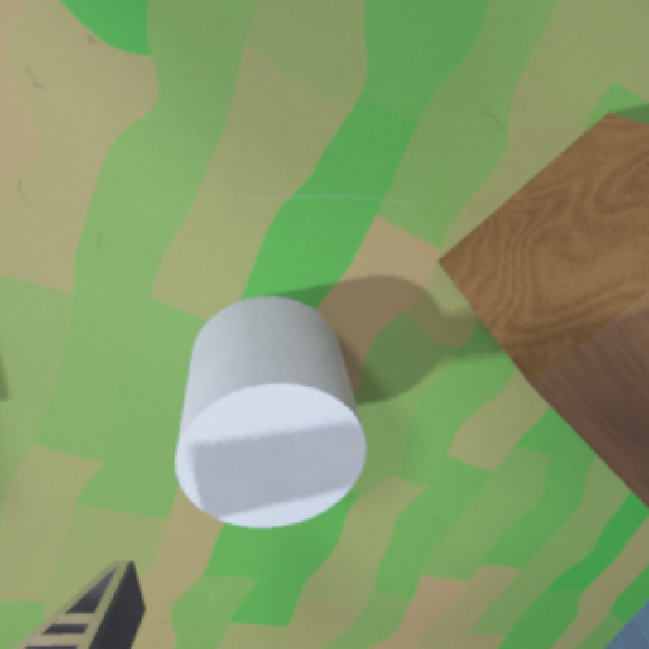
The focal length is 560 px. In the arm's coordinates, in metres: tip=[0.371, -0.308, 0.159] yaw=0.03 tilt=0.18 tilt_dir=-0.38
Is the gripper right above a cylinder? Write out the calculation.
Cylinder: pixel (269, 416)
Going straight down, the gripper lands at: (357, 376)
Offset right in the image ≈ -0.024 m
Offset up in the image ≈ 0.021 m (measured in the arm's xy plane; from this camera angle, the point appears below the landing spot)
Image right, in the arm's axes = (cos(yaw), sin(yaw)) = (cos(0.03), sin(0.03)) = (1.000, 0.030)
Image up, in the arm's axes = (-sin(yaw), cos(yaw)) = (-0.030, 1.000)
Move = offset right × image right + offset up × image up = -0.024 × (1.000, 0.030) + 0.021 × (-0.030, 1.000) = (-0.025, 0.020) m
Goal = tip + move = (0.371, -0.308) + (-0.025, 0.020) = (0.346, -0.288) m
Length of the move = √((-0.025)² + 0.020²) = 0.032 m
Lined up (within 0.02 m)? 0.032 ≥ 0.02, so no
